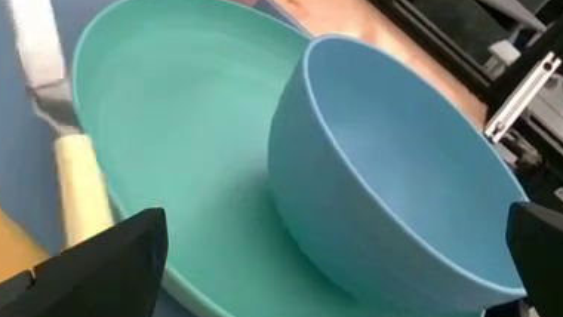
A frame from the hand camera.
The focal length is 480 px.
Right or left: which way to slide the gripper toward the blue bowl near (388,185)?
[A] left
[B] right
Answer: B
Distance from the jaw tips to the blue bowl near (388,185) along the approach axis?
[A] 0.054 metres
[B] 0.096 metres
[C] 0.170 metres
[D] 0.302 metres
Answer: C
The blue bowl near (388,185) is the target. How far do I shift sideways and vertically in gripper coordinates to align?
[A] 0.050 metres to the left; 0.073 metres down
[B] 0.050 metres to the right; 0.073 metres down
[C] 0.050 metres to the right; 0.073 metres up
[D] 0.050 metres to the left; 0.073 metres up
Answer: B
